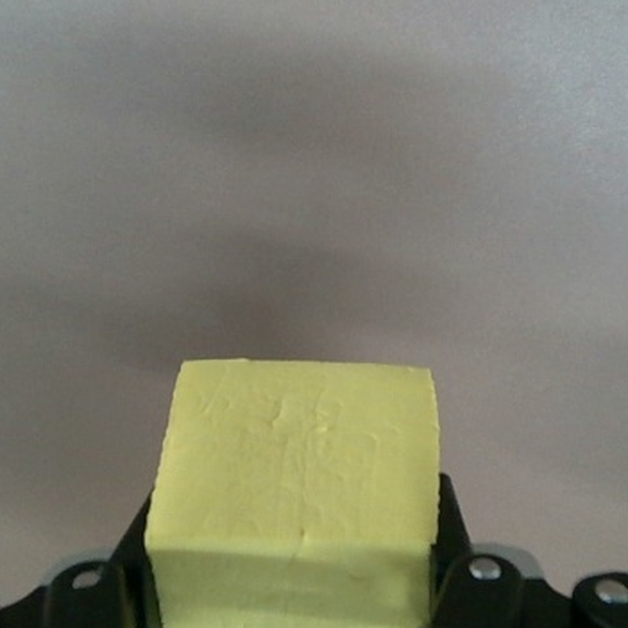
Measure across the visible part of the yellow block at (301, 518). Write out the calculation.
True size ≈ 5.1 cm
Edge pixels: (149, 518), (435, 518)
Size in pixels = 435 - 149 = 286 px
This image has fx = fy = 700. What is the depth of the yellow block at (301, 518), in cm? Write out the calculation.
Depth = focal length * true size / size in pixels = 700 * 5.1 / 286 = 12.5 cm
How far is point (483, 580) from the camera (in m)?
0.111
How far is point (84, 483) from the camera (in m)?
0.365
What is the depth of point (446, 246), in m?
0.304
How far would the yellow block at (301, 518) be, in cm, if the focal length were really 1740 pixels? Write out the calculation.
Depth = focal length * true size / size in pixels = 1740 * 5.1 / 286 = 31.0 cm
